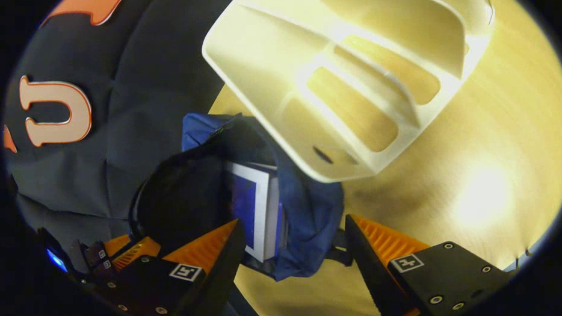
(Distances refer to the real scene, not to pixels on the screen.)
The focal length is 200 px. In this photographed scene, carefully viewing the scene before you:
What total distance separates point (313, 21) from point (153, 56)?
0.343 meters

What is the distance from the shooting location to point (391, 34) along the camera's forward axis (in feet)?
0.602

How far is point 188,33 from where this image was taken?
0.978 feet

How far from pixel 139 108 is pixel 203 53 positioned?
34.4cm

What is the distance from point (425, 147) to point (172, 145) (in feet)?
1.947

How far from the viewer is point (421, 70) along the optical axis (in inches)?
6.77

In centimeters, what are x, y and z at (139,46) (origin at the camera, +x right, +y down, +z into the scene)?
(-30.0, -25.1, 25.2)

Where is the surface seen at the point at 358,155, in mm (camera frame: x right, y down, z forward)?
(102, -2, 242)

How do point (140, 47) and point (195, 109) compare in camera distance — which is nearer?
point (140, 47)

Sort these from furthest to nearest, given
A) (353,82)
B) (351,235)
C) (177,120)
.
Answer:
(177,120) > (353,82) > (351,235)

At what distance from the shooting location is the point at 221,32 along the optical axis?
16.9 centimetres

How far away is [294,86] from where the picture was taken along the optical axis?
27.3 cm

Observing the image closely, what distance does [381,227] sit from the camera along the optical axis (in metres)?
0.114

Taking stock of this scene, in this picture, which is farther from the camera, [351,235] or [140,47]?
[140,47]

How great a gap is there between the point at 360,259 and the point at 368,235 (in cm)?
2.0

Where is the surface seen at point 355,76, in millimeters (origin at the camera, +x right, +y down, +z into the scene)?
(102, -123, 228)

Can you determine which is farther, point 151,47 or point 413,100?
point 151,47

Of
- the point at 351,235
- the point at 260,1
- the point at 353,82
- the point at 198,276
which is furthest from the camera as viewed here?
the point at 353,82

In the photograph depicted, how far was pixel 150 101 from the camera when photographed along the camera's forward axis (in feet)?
1.280

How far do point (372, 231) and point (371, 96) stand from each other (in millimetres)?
191

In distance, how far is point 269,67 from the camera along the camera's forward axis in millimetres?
234

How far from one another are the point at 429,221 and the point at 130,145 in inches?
25.75

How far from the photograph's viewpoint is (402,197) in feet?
0.697
